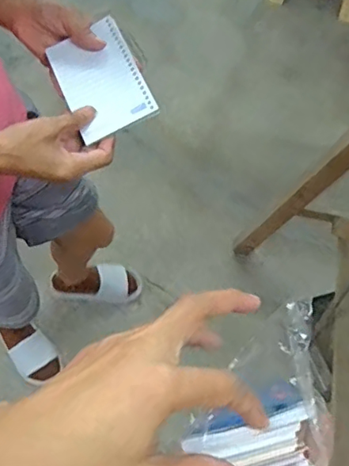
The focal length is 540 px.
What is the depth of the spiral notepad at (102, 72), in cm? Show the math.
Edges: (67, 40), (113, 134)
Physical size ~ 10.8 cm
Size in pixels = sqrt((113 - 67)**2 + (134 - 40)**2) = 105 px
Depth = focal length * physical size / size in pixels = 540 * 10.8 / 105 = 55.5 cm
